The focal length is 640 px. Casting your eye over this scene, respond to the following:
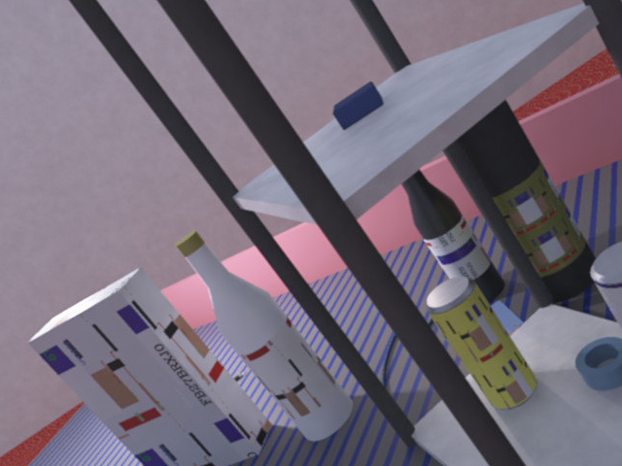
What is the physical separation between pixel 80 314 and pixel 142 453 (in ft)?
0.79

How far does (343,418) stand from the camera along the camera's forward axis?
0.80m

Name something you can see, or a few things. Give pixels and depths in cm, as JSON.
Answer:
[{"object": "block", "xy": [358, 105], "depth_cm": 53.0}, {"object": "can", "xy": [481, 343], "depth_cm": 58.7}, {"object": "bottle", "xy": [450, 236], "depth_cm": 80.5}]

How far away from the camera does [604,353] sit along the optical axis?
23.17 inches

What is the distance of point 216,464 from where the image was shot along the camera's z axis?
0.90m

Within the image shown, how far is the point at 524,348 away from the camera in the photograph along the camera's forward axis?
0.68 m

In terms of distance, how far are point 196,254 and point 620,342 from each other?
1.508 feet

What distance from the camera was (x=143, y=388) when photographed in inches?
34.00

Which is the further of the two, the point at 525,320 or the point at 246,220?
the point at 525,320

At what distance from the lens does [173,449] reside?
2.973 ft

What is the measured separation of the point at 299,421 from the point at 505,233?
345 mm

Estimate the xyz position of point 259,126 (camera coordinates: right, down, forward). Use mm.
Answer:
(-26, -53, 322)

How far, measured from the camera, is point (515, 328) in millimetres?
746

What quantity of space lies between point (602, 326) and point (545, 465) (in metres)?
0.17

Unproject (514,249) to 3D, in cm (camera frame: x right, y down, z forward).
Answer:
(22.6, 1.9, 70.1)

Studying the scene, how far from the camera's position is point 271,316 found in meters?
0.77
